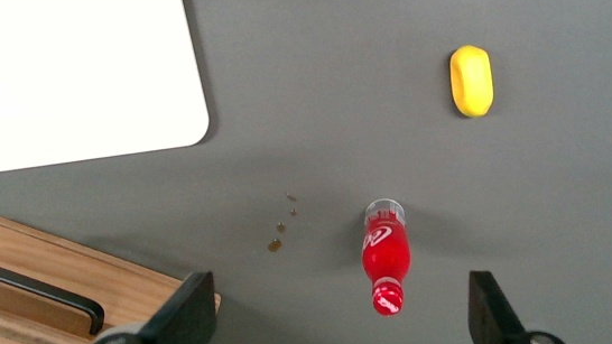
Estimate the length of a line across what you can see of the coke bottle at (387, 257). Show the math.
True size: about 5.1 cm
Edges: (361, 257), (410, 257)
Size in pixels = 410 - 361 = 49 px
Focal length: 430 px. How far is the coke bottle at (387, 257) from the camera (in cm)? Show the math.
Distance from the camera = focal length * true size / size in pixels = 430 * 5.1 / 49 = 44.8 cm
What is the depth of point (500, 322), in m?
0.106
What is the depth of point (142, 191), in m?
0.565
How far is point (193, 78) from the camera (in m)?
0.525
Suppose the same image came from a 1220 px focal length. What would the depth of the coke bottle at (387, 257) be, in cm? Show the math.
Distance from the camera = focal length * true size / size in pixels = 1220 * 5.1 / 49 = 127.0 cm
